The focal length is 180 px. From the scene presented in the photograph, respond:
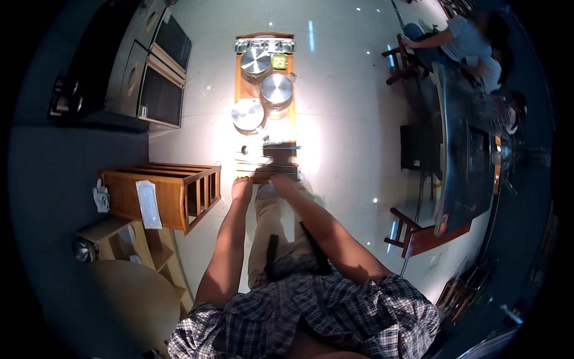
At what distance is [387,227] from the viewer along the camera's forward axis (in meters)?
1.59

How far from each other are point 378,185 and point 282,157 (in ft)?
3.66

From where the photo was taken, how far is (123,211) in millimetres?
670

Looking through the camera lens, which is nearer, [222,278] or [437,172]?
[222,278]

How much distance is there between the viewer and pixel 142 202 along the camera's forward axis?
68.0 cm

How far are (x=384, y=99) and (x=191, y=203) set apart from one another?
1709 millimetres

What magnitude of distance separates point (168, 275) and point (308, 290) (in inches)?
68.82

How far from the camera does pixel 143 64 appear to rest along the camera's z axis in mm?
644

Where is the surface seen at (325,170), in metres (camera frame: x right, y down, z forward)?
(0.303, -0.019, 1.416)

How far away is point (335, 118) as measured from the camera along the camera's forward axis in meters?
1.36

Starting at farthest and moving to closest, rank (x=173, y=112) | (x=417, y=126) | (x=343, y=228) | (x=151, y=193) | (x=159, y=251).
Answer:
1. (x=417, y=126)
2. (x=159, y=251)
3. (x=173, y=112)
4. (x=151, y=193)
5. (x=343, y=228)

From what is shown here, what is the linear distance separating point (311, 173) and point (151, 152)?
135.0 cm

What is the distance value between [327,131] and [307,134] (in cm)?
16.2

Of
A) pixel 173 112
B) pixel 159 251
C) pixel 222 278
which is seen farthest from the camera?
pixel 159 251

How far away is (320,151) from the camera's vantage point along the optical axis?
1398 millimetres

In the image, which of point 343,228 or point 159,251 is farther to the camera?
point 159,251

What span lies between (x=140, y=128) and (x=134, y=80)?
0.60 meters

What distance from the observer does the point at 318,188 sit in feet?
4.73

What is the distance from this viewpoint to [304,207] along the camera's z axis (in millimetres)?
481

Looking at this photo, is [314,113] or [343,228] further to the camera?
[314,113]

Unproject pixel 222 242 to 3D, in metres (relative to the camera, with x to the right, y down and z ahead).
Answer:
(-0.148, 0.158, 0.382)

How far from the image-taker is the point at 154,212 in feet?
2.26

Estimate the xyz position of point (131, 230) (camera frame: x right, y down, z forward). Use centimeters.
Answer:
(-106.0, 39.4, 86.6)
